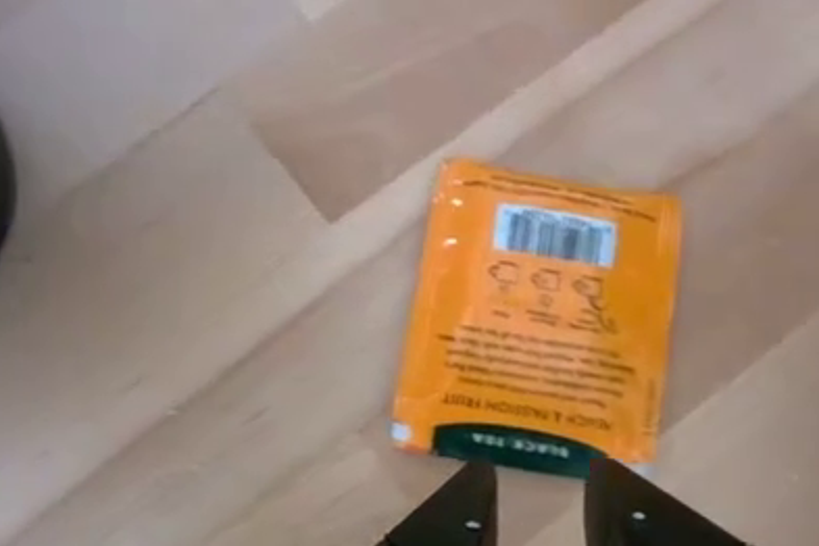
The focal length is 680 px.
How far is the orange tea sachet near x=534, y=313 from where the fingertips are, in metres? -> approx. 0.068 m
